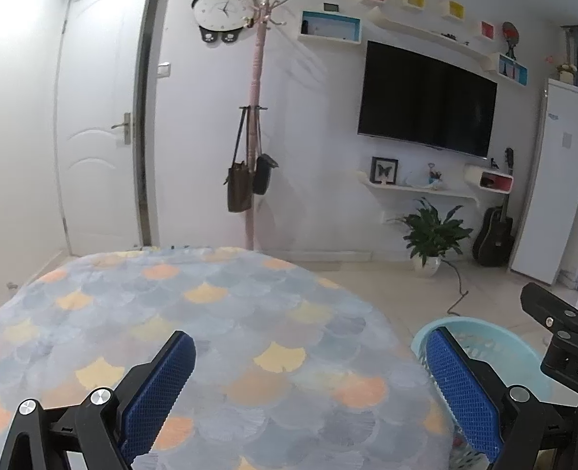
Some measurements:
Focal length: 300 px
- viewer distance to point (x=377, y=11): 5ft
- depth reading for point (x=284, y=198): 6ft
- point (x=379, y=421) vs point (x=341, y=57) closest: point (x=379, y=421)
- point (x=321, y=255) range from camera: 7ft
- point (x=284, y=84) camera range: 5ft
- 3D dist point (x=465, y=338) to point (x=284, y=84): 5ft
